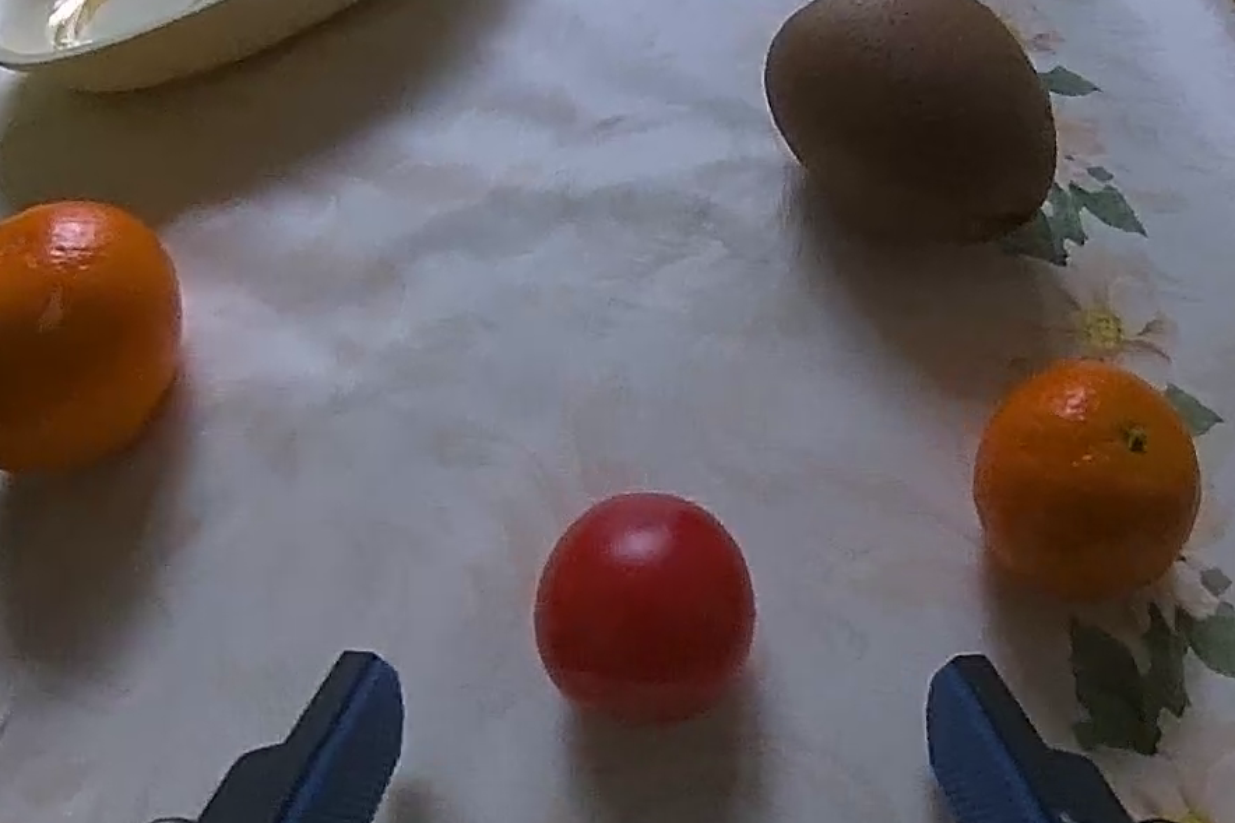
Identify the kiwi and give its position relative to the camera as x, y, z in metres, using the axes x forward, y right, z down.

[0.142, 0.045, -0.063]

